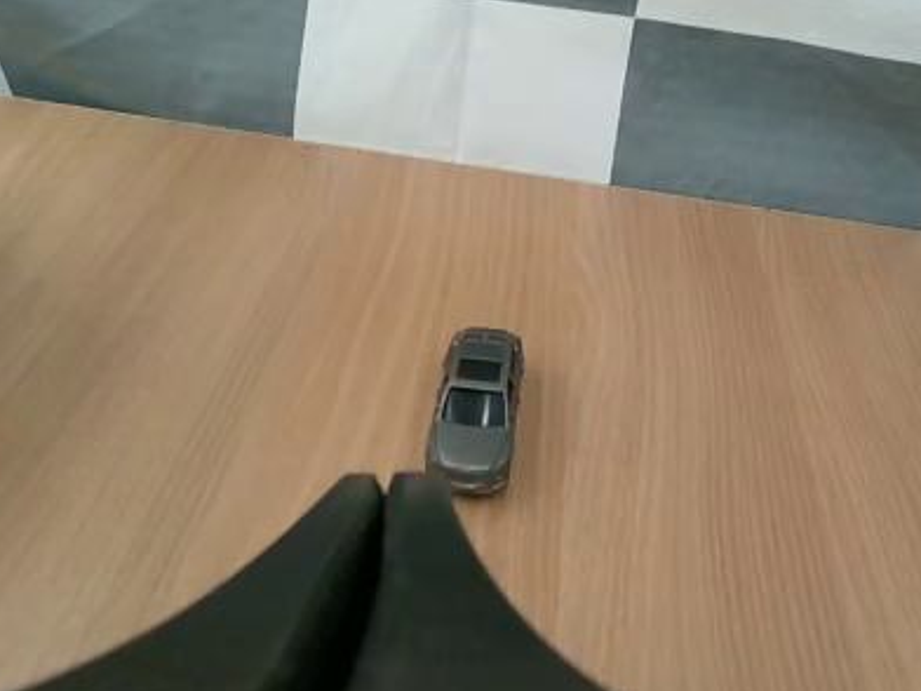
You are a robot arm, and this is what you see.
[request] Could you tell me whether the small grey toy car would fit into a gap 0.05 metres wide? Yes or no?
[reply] Yes
